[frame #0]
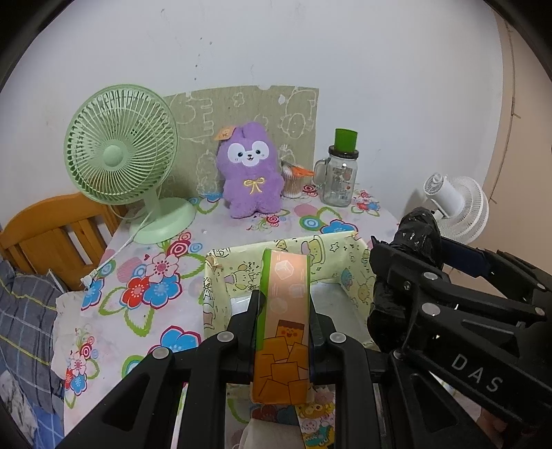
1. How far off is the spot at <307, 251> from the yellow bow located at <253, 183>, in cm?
23.0 centimetres
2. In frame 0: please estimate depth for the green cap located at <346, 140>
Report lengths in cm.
41.0 centimetres
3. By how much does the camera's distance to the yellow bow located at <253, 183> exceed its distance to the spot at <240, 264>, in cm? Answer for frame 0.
17.9 centimetres
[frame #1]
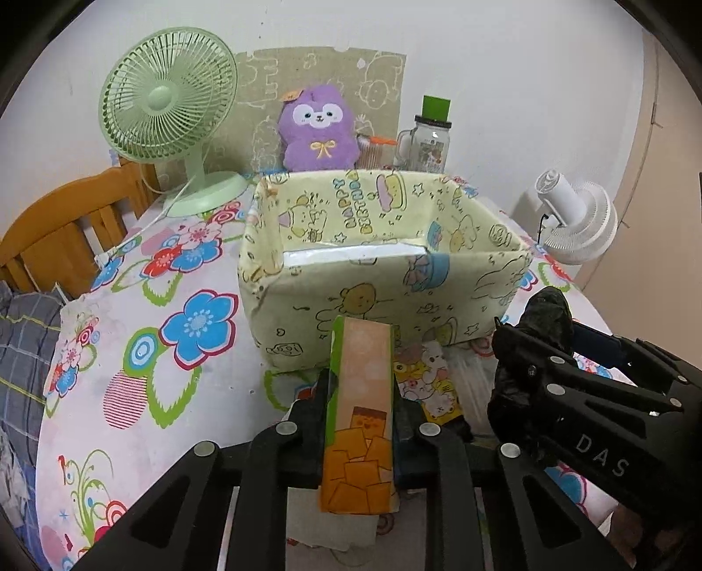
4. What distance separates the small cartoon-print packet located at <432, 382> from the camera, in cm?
15.0 centimetres
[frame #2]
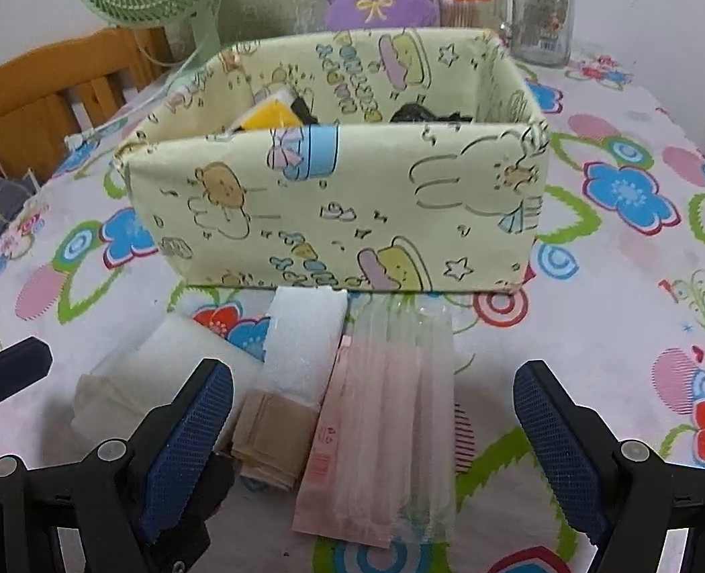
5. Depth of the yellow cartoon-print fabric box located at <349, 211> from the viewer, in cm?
16.9 centimetres
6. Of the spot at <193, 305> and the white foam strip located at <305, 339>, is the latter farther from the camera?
no
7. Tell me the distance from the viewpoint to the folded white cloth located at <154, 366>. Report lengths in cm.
17.7 centimetres
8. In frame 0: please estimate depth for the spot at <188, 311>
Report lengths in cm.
27.9 centimetres
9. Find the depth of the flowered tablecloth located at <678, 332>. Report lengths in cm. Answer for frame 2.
17.1 centimetres
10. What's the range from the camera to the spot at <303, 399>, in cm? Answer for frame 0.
6.3 centimetres
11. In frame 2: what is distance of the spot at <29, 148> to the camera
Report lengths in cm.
73.2 centimetres
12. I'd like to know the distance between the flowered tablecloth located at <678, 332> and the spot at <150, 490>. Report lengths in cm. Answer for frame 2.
23.8 centimetres
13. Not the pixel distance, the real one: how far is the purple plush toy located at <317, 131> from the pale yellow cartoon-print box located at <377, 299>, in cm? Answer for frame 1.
39.1 centimetres
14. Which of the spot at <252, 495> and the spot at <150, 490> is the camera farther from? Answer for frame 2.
the spot at <252, 495>
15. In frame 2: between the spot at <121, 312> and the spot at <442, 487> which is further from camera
the spot at <121, 312>
